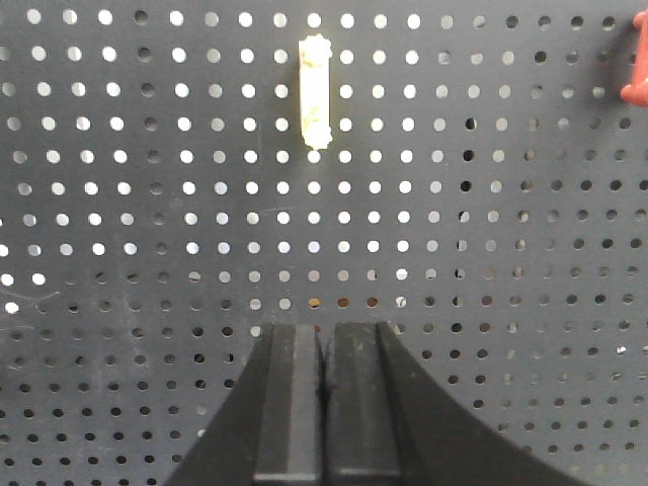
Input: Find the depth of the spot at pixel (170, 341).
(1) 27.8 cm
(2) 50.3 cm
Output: 1
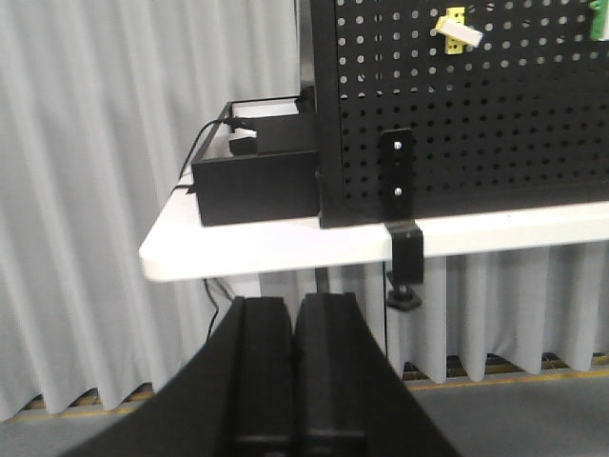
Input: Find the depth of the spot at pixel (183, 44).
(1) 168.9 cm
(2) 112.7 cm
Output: 2
